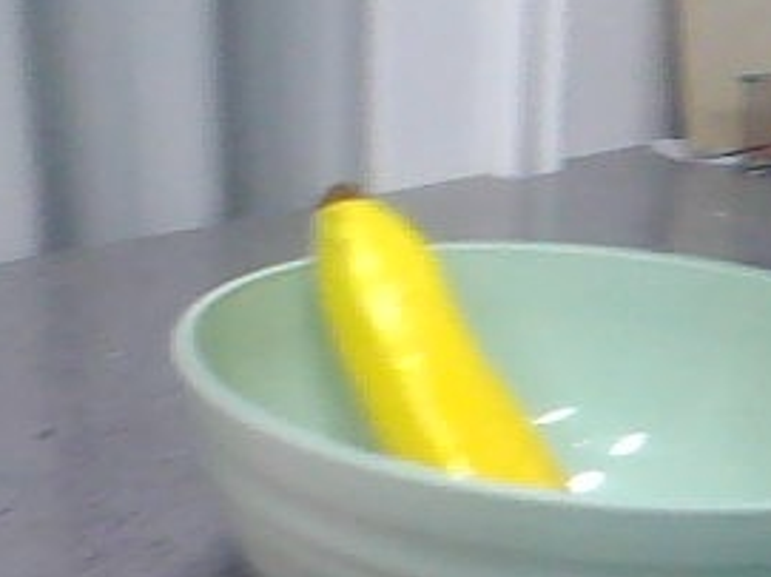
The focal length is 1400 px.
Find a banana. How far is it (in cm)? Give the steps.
Pixel: (439, 407)
Edges: (357, 391), (467, 326)
Size in pixels = sqrt((467 - 357)^2 + (391 - 326)^2) = 128 px
Physical size ≈ 3.7 cm
Distance from the camera = focal length * physical size / size in pixels = 1400 * 3.7 / 128 = 40.5 cm
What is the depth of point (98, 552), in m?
0.434
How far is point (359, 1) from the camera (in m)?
0.875
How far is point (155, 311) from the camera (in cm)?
65.8
